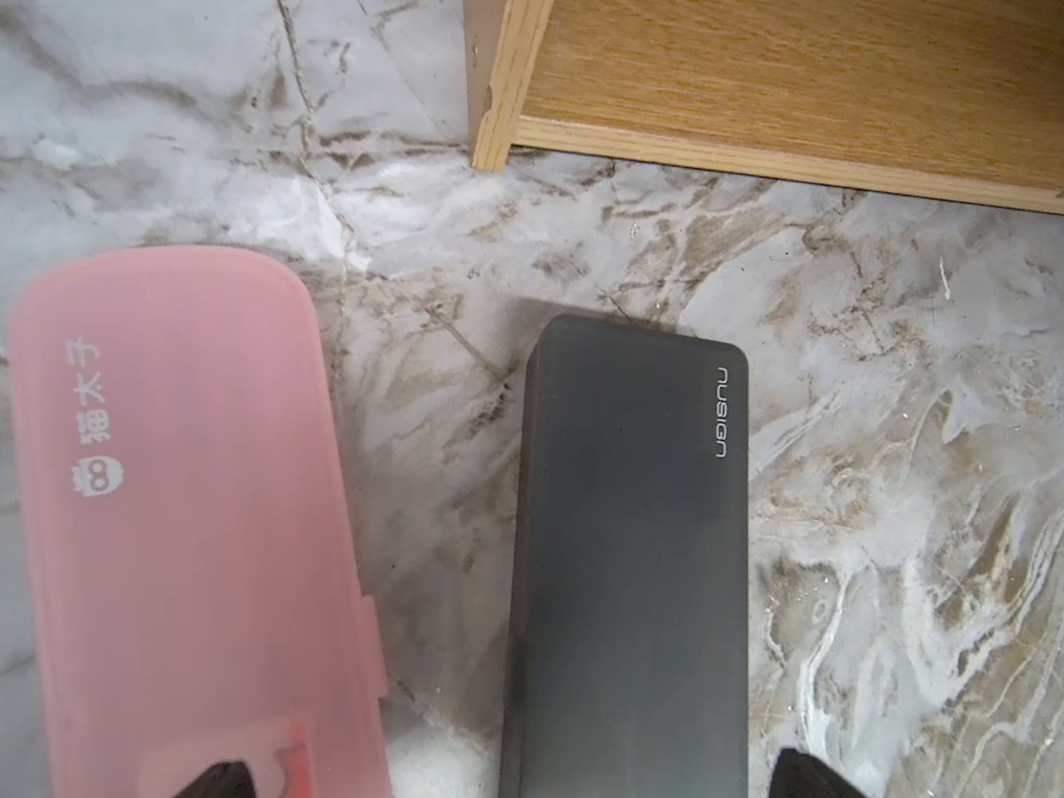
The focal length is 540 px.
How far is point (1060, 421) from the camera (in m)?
0.234
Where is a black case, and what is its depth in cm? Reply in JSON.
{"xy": [621, 792], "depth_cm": 14.4}
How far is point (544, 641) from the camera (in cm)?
14.5
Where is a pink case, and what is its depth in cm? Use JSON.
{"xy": [206, 626], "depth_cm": 13.2}
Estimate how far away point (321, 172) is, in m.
0.173
